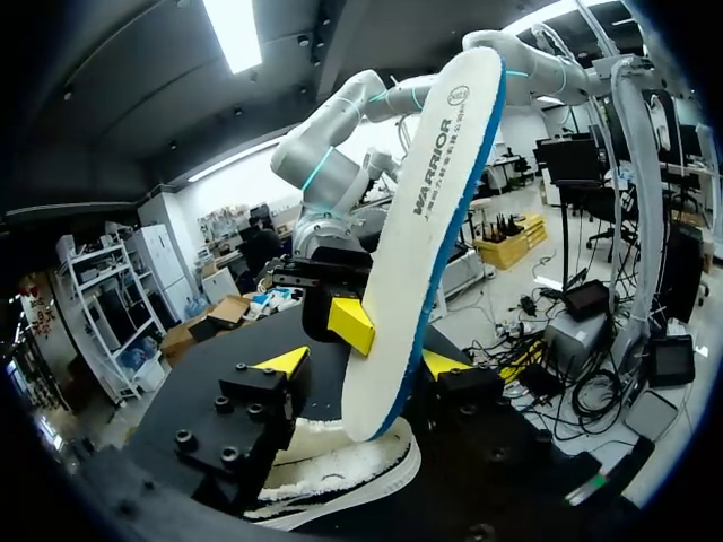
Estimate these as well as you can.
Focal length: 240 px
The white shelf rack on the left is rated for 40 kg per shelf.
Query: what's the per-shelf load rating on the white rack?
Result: It's rated for 40 kg per shelf.
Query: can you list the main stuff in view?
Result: There's an insole, a shoe, yellow-tipped grippers, robot arms, a metal shelf rack, cardboard boxes, monitors and a lot of loose cables.
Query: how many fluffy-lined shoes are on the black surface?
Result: just one
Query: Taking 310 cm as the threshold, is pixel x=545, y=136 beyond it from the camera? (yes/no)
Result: yes
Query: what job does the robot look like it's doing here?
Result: putting an insole into a shoe
